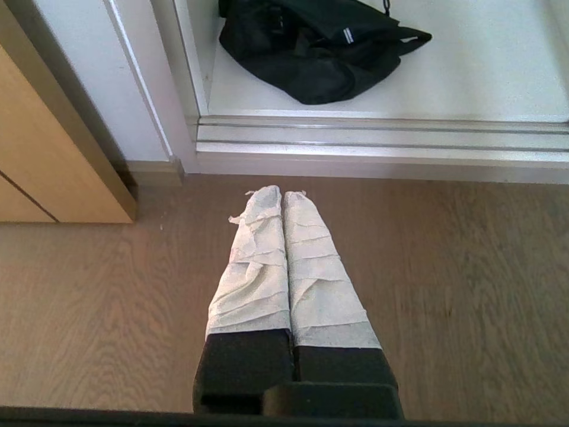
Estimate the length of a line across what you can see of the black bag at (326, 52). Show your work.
Actual size ≈ 39.3 cm
Opposite edges: (227, 52), (411, 52)
Apparent size = 411 - 227 = 184 px
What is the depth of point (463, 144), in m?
0.743
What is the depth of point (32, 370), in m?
0.696
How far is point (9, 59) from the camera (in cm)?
38.0
